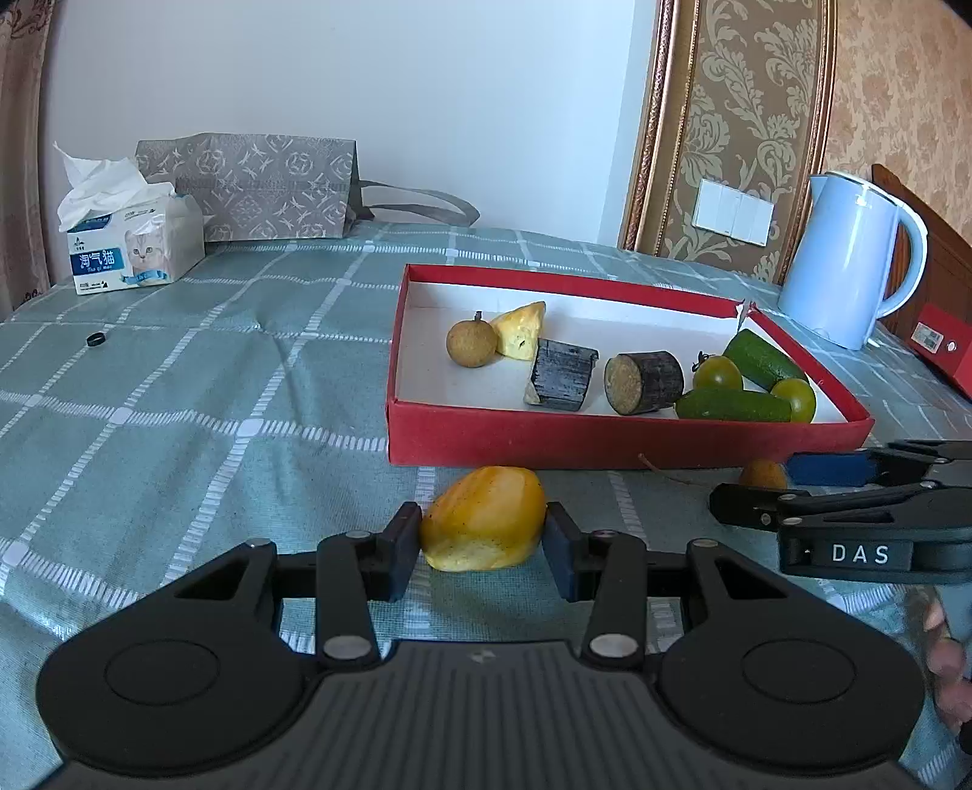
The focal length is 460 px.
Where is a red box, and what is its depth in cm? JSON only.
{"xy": [450, 415], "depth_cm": 18.1}
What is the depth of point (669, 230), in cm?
70.3
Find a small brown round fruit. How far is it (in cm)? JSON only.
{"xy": [471, 341], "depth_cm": 25.8}
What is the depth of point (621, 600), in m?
0.07
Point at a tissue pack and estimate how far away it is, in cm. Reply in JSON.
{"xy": [150, 242], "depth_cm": 31.9}
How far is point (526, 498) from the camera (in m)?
0.14
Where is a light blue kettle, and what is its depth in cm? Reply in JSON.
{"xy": [835, 284], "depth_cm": 45.7}
